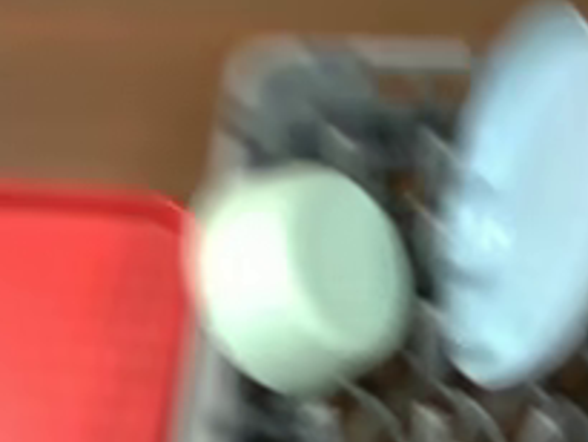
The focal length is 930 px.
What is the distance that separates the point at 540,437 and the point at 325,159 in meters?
0.217

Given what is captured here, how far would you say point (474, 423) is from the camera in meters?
0.494

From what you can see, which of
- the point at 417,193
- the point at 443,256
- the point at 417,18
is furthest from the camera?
the point at 417,18

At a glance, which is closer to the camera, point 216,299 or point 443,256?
point 216,299

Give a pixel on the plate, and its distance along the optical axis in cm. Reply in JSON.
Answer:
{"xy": [537, 179], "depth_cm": 45.3}

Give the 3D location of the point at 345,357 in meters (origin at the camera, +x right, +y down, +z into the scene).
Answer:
(0.026, 0.065, 0.442)

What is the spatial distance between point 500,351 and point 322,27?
332 mm

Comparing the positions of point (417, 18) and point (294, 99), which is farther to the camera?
point (417, 18)

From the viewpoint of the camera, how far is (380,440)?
49.9 cm

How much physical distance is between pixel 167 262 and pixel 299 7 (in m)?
0.217

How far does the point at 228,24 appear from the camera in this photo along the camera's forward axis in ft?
2.264

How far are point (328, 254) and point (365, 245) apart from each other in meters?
0.030

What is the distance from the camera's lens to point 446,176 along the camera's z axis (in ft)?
1.803

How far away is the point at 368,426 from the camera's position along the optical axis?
1.644 ft

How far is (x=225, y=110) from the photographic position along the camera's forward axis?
64.6cm

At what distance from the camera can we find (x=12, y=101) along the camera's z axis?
66.6 cm

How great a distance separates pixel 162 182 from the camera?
0.618 meters

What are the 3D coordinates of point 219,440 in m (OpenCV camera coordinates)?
(-0.035, 0.107, 0.458)
